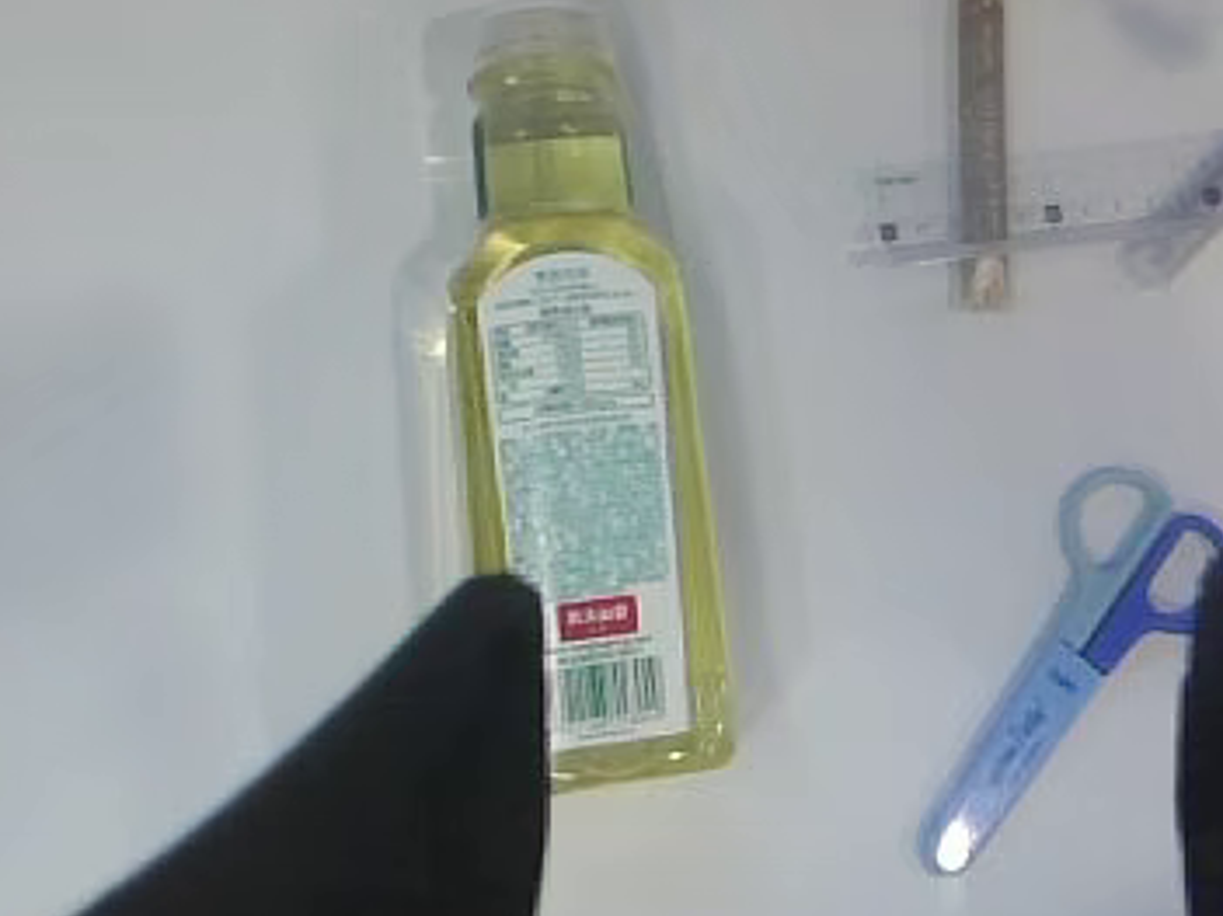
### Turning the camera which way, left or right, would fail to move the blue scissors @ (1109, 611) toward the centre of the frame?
left

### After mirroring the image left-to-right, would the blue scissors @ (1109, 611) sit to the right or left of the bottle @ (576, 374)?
left

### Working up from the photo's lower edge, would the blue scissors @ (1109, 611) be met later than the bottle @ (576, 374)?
no

